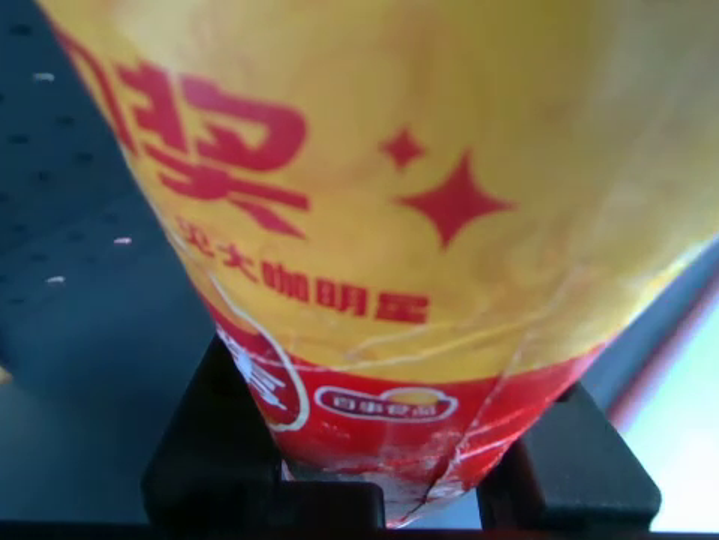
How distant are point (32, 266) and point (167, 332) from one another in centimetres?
9.0

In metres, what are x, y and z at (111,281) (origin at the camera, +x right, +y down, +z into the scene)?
(-0.169, 0.008, 0.326)

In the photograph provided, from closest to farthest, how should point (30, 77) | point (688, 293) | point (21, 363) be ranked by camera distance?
1. point (30, 77)
2. point (21, 363)
3. point (688, 293)

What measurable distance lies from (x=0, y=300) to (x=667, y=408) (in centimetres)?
42.2

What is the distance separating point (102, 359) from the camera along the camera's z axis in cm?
29.6

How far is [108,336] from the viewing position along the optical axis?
1.000 feet

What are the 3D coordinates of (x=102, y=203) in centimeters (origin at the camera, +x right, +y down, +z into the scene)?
(-16.1, -4.2, 30.0)

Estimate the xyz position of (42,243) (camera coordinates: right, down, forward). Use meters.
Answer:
(-0.192, -0.016, 0.287)

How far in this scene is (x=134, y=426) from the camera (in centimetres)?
27.4

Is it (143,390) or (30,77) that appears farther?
(143,390)

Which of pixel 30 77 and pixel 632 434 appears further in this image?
pixel 632 434

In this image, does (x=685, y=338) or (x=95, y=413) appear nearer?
(x=95, y=413)

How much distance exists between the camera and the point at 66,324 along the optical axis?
0.997 feet

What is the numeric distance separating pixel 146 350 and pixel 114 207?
0.094 m

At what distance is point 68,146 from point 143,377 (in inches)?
5.51

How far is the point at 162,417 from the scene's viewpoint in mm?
278

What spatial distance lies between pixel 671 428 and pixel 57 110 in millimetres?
397

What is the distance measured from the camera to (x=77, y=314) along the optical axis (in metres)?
0.309

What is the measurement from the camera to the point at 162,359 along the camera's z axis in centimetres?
30.1

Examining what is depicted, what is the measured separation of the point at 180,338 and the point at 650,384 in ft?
1.009

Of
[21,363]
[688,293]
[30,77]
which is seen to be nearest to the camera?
[30,77]

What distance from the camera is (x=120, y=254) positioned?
13.19 inches

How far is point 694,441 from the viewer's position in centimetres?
31.0
